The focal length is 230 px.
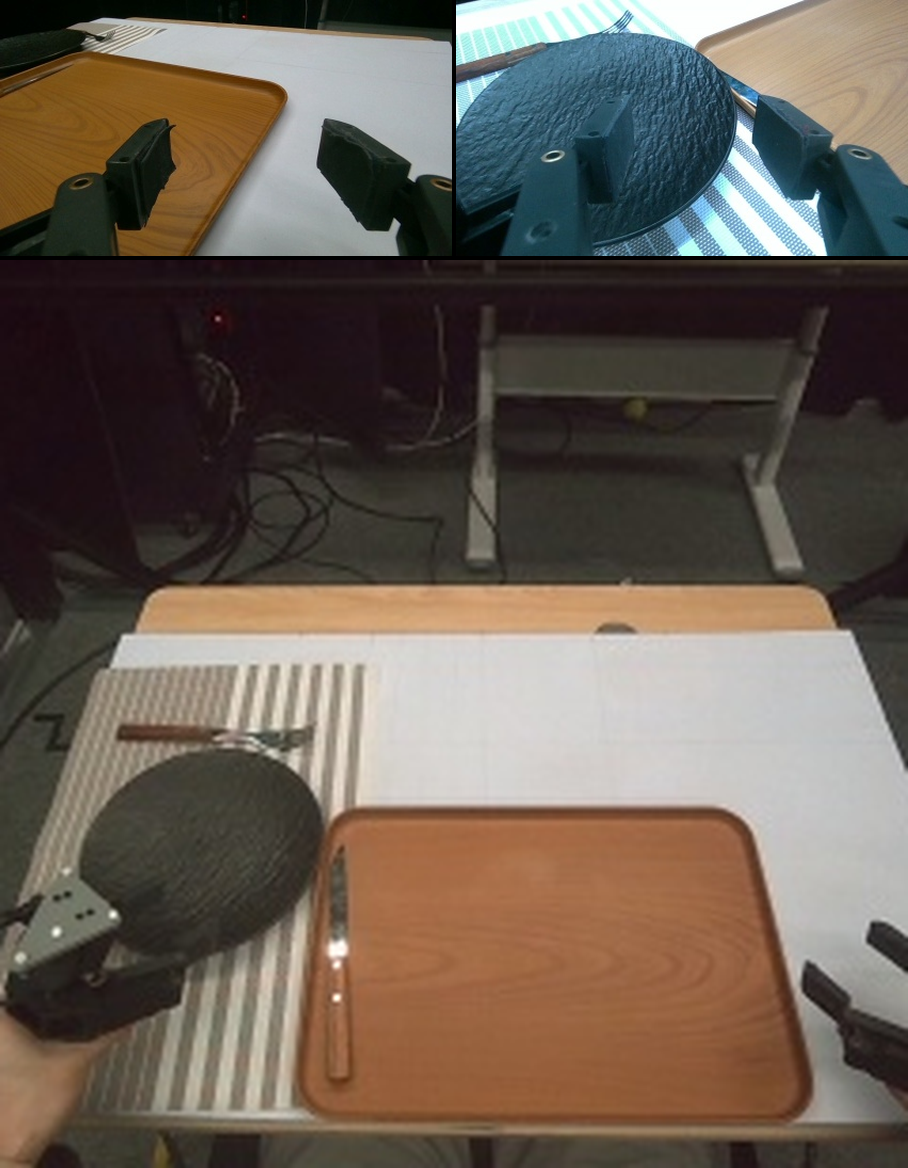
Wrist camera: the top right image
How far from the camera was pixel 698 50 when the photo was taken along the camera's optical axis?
0.235m

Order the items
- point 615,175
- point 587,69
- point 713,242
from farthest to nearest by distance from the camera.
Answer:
point 587,69
point 713,242
point 615,175

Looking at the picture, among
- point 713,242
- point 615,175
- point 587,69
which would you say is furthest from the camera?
point 587,69

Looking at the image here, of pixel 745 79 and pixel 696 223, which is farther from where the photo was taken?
pixel 745 79

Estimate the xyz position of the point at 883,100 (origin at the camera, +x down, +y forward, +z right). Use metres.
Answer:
(-0.024, 0.204, 0.181)

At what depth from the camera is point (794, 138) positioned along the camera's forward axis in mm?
81

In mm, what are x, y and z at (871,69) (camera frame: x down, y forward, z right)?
(-57, 227, 189)

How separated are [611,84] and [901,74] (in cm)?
27.7

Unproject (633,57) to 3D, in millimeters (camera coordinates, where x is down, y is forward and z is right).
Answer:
(-67, 217, -45)

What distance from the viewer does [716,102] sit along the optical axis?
0.606 feet

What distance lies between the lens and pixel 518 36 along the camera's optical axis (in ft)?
0.826

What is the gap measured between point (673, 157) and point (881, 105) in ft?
0.624

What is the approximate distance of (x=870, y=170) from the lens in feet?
0.215

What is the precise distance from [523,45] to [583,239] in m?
0.265

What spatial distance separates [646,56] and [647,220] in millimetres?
148

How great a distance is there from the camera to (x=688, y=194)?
0.143 meters

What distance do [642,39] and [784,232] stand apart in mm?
204

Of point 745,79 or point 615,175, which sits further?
point 745,79

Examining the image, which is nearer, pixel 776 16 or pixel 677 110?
pixel 677 110

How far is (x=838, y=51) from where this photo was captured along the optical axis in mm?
242

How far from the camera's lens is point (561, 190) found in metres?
0.061

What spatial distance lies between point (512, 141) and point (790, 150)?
183mm

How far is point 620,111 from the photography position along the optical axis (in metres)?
0.095
